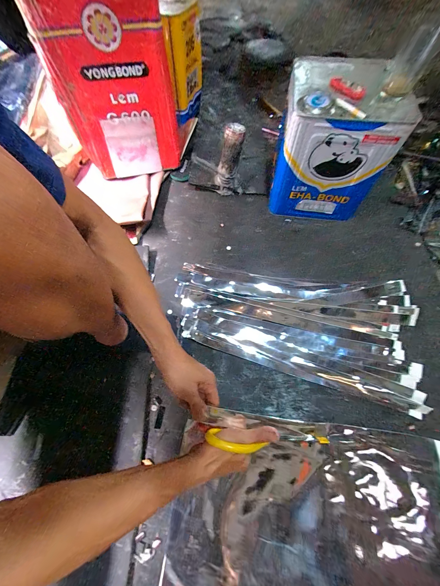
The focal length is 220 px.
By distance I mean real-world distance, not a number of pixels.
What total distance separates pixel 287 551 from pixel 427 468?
0.289m

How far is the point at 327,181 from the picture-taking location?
531mm

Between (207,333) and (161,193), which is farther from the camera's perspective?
(161,193)

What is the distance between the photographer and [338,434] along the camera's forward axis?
1.413ft

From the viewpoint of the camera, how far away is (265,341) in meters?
0.518

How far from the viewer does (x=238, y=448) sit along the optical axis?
0.321 meters

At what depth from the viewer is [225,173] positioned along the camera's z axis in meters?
0.625

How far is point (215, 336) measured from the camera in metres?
0.519

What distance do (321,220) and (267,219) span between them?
149 millimetres

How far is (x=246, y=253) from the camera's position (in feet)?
2.029

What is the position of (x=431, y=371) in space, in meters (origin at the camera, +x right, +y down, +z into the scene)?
(0.436, 0.161, 0.458)

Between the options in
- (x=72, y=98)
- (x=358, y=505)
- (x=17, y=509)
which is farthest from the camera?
(x=72, y=98)

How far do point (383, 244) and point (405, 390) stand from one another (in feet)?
1.175

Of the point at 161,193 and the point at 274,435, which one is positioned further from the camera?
the point at 161,193

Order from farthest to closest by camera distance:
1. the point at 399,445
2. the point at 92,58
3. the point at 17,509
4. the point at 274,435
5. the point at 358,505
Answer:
1. the point at 92,58
2. the point at 399,445
3. the point at 358,505
4. the point at 274,435
5. the point at 17,509

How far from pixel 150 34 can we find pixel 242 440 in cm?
77.6

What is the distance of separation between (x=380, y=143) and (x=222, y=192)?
0.398 m

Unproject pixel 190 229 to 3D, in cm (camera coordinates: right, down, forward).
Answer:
(-8.5, -18.6, 65.1)

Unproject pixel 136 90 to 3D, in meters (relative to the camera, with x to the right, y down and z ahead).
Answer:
(-0.200, -0.484, 0.532)

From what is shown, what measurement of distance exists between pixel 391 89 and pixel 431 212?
0.381 meters

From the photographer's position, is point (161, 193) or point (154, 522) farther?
point (161, 193)

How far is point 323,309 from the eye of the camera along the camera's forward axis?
526 millimetres

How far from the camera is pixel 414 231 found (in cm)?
60.7
